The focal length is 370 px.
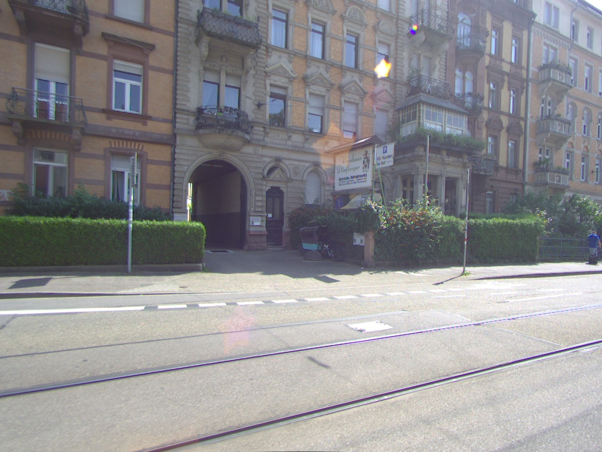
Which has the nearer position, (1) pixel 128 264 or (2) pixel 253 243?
(1) pixel 128 264

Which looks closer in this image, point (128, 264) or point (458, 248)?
point (128, 264)

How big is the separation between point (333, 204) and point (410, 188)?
27.9 feet

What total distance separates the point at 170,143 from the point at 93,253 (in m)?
7.31

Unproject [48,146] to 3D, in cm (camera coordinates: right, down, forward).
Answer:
(-941, -285, 1385)

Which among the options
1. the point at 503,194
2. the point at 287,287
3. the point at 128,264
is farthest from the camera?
the point at 503,194

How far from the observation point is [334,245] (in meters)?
15.4

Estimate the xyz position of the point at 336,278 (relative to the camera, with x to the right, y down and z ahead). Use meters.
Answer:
(1.03, 1.46, 10.77)

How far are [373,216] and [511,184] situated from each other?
1981 cm

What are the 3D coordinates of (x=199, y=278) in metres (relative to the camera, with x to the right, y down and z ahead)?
(-2.69, 1.34, 9.85)

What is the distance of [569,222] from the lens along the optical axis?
995 inches

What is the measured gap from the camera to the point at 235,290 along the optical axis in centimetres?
832

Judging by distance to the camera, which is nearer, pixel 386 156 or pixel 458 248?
pixel 386 156

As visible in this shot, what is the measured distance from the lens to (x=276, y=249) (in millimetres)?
17596

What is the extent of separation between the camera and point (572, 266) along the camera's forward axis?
1602cm

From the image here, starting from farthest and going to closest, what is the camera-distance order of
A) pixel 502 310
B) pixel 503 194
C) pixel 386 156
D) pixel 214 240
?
pixel 503 194 > pixel 214 240 > pixel 386 156 > pixel 502 310

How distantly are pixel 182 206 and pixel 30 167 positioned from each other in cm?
552

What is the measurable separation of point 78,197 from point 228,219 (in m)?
9.15

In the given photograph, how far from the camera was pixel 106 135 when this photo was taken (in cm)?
1460

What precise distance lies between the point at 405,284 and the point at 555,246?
1521cm

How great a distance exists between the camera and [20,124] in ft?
42.9

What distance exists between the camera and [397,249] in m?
14.2

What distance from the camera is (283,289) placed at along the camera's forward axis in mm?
8601
